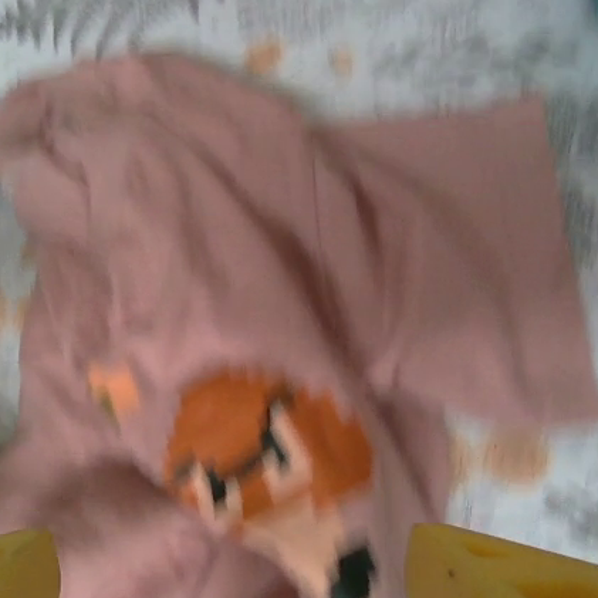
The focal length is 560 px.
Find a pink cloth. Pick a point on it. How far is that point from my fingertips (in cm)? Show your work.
Where the fingertips would meet: pixel (232, 551), depth ≈ 9.3 cm
Pink cloth: pixel (378, 263), depth ≈ 28.5 cm
Forward = object depth - fingertip depth = 28.5 - 9.3 = 19.2 cm
Right of the fingertips ≈ 7.7 cm
Down from the fingertips ≈ -7.5 cm
Total distance = sqrt(forward^2 + right^2 + down^2) = sqrt(19.2^2 + 7.7^2 + (-7.5)^2) = 22.0 cm
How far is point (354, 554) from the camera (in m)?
0.199
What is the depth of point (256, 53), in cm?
32.3
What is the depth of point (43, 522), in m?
0.263
